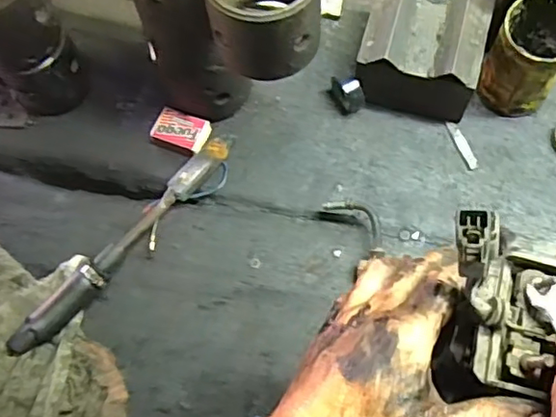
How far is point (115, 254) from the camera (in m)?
0.576
